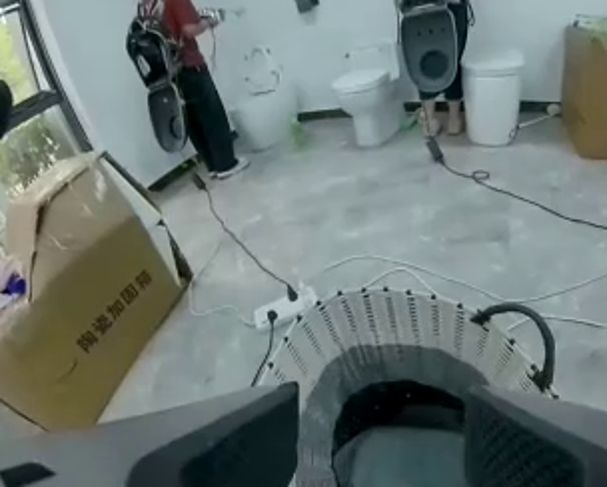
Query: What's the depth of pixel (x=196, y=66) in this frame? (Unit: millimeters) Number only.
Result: 1859
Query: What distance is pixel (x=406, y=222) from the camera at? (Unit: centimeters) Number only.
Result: 122.0
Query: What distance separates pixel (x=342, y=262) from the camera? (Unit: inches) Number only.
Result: 45.5
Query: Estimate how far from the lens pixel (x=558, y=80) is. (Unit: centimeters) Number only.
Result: 148.4
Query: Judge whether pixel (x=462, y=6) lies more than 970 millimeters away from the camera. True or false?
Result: True.
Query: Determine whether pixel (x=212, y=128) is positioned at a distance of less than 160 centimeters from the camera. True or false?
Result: False.
